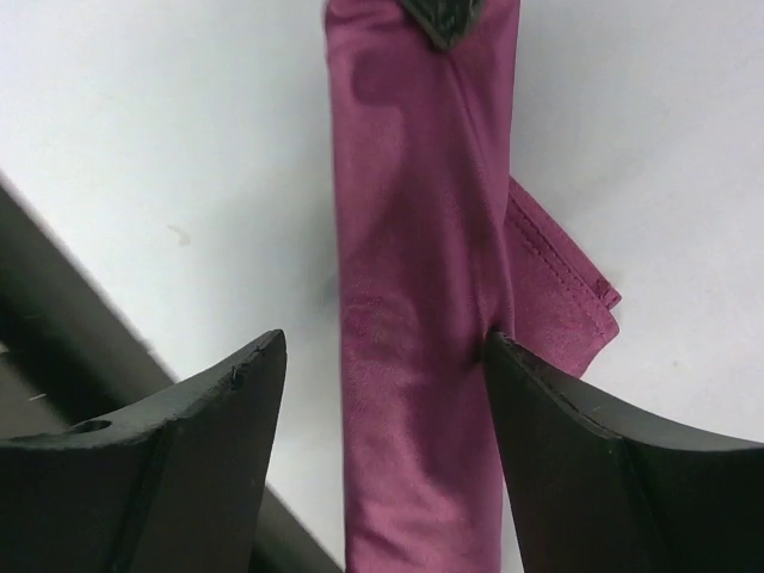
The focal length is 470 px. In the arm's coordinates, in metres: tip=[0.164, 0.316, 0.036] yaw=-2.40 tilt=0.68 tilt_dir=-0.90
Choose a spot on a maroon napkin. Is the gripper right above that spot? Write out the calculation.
Maroon napkin: pixel (418, 299)
Where the gripper would land: (379, 332)
Offset right in the image ≈ 0.013 m
Offset up in the image ≈ 0.011 m
Image right, in the arm's axes = (cos(yaw), sin(yaw)) = (cos(-2.40), sin(-2.40)) = (-0.737, -0.675)
Image up, in the arm's axes = (-sin(yaw), cos(yaw)) = (0.675, -0.737)
Move = offset right × image right + offset up × image up = 0.013 × (-0.737, -0.675) + 0.011 × (0.675, -0.737) = (-0.002, -0.017) m
Goal = tip + move = (0.164, 0.316) + (-0.002, -0.017) = (0.162, 0.299) m
Length of the move = √((-0.002)² + (-0.017)²) = 0.017 m
Lined up (within 0.02 m)? 0.017 < 0.02, so yes
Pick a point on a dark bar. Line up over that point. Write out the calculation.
Dark bar: pixel (72, 358)
Where the gripper would land: (379, 332)
Offset right in the image ≈ -0.115 m
Offset up in the image ≈ -0.016 m
Image right, in the arm's axes = (cos(yaw), sin(yaw)) = (cos(-2.40), sin(-2.40)) = (-0.737, -0.675)
Image up, in the arm's axes = (-sin(yaw), cos(yaw)) = (0.675, -0.737)
Move = offset right × image right + offset up × image up = -0.115 × (-0.737, -0.675) + (-0.016) × (0.675, -0.737) = (0.074, 0.089) m
Goal = tip + move = (0.164, 0.316) + (0.074, 0.089) = (0.238, 0.405) m
Length of the move = √(0.074² + 0.089²) = 0.116 m
Lined up already (within 0.02 m)? 0.116 ≥ 0.02, so no
